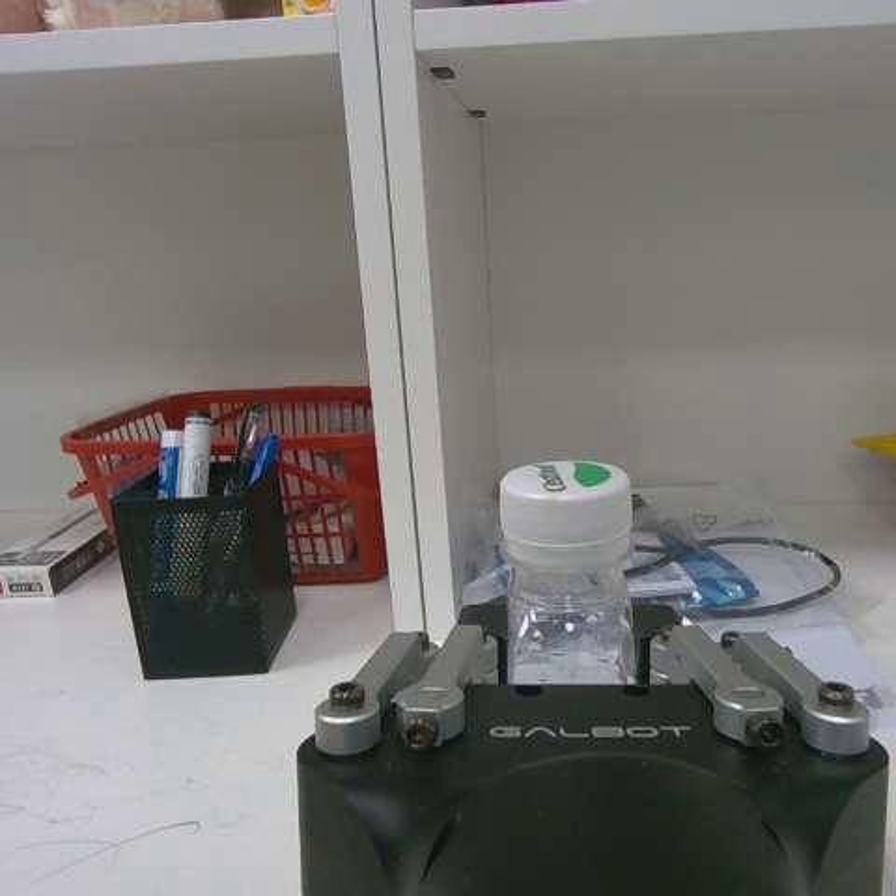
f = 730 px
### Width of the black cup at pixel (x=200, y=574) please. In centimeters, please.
9.2 cm

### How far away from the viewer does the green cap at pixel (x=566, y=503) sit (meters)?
0.177 m

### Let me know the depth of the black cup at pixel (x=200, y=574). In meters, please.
0.403 m

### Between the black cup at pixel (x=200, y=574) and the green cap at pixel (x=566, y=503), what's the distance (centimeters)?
30.0 cm

